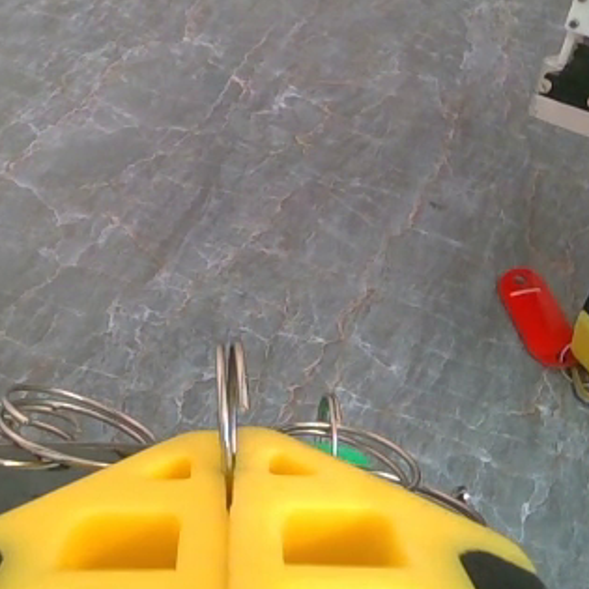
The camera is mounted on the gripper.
How long is the red tag at (546, 333), measured along its longest visible side?
Answer: 4.8 centimetres.
the red tag at (546, 333), width
Answer: 2.1 centimetres.
Tell me how far into the scene the red tag at (546, 333) sits, measured from the camera.
Answer: 30.4 centimetres.
